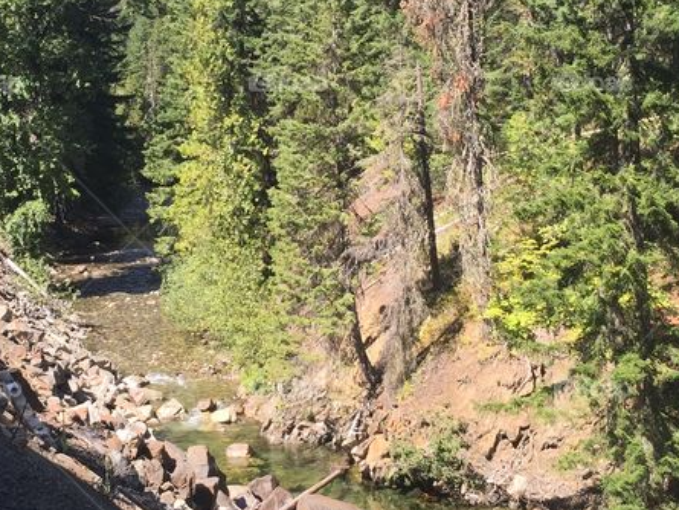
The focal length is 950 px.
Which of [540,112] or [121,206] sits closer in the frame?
[540,112]

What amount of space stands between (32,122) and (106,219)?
18990 mm

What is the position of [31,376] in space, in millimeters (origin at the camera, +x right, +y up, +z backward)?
(-7507, -2943, -22803)

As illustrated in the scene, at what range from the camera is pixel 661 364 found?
2122cm

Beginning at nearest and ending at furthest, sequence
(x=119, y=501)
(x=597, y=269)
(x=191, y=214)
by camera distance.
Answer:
(x=119, y=501) → (x=597, y=269) → (x=191, y=214)

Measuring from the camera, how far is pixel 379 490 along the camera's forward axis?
24.7 metres

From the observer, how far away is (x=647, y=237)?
71.4 ft

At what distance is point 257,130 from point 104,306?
10.4 meters

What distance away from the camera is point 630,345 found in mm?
21451

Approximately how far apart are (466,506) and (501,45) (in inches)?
486

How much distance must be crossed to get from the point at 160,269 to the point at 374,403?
14287 mm

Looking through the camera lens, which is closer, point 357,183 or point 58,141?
point 357,183

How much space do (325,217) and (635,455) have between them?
33.9 ft

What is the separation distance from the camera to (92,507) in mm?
12211

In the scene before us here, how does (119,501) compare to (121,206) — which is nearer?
(119,501)

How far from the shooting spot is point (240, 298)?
1197 inches

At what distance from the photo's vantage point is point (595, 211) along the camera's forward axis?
2089 cm

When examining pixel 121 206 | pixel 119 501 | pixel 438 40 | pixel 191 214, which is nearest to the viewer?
pixel 119 501

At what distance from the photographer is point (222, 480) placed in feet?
68.7

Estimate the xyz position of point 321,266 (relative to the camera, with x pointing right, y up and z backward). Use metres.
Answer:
(-0.56, -0.30, -27.61)

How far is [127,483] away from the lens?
54.3ft

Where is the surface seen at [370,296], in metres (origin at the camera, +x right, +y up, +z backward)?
(0.97, -1.36, -32.00)

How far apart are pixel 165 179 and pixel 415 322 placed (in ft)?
58.5
